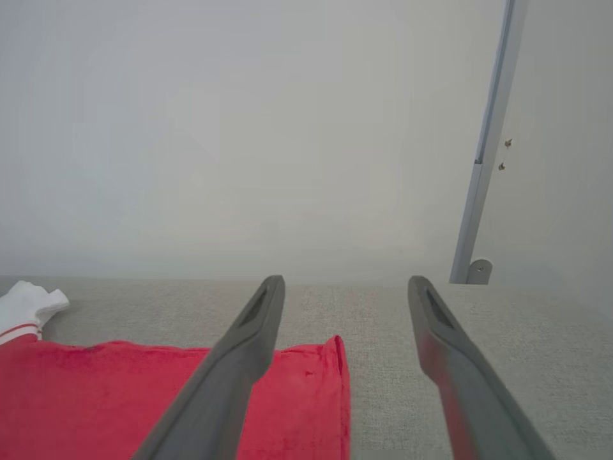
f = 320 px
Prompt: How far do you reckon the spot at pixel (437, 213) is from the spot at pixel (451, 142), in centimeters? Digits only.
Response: 10.4

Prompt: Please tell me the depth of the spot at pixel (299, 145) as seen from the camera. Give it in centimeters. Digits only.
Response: 46.1

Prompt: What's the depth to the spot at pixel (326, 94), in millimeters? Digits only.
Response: 427

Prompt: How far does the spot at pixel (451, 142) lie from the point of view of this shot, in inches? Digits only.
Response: 16.7

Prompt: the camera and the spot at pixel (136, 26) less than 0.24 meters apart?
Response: no

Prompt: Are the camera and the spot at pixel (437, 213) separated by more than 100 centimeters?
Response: no

